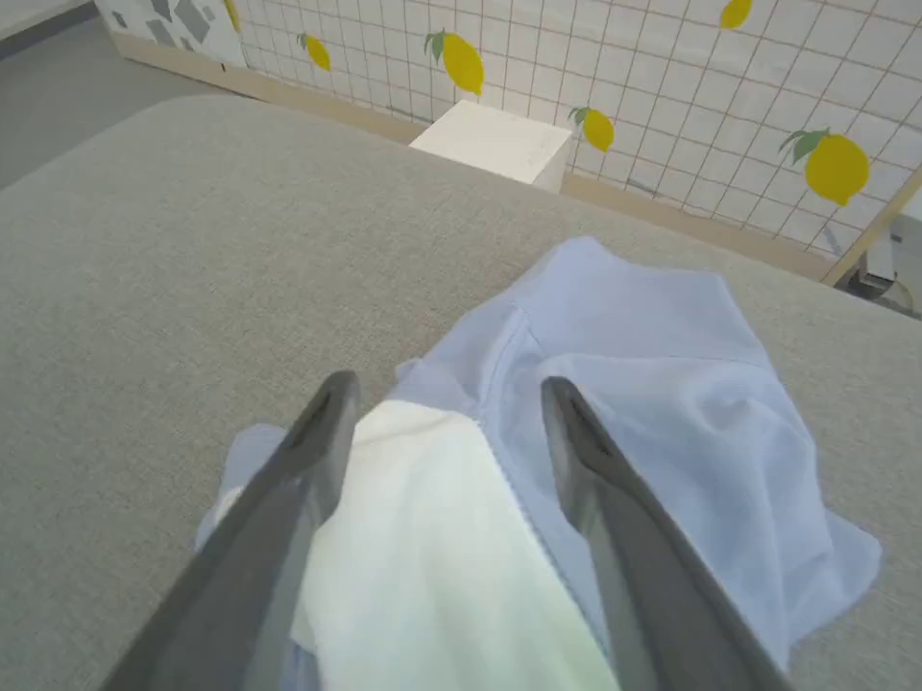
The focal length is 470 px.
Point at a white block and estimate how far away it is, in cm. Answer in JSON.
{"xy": [493, 140], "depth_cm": 80.4}
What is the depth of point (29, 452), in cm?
22.7
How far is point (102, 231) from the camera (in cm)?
32.5
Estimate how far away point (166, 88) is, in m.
1.237
